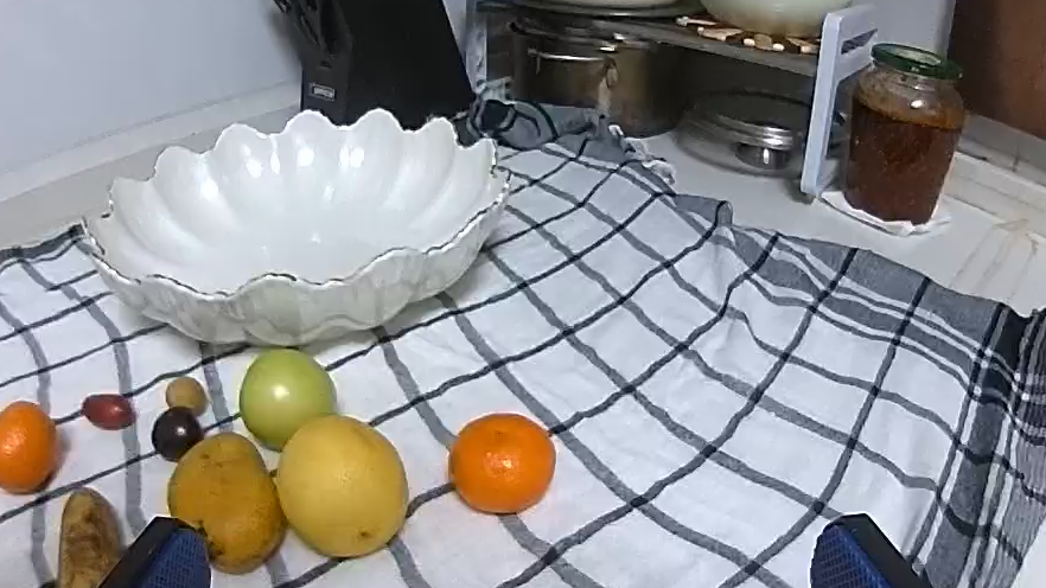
Question: If you counted objects on each side of the photo's vertical midline, which side's count, right or left, would include the white scalloped bowl at (310, 232)?
Answer: left

Question: Someone directly in front of the camera, looking back at it, wants to face the white scalloped bowl at (310, 232). Should they turn right or left?
Answer: right

Question: Towing the knife block at (395, 56) and the tangerine at (501, 462) away from the lens together, is the tangerine at (501, 462) the trailing one?
Answer: yes

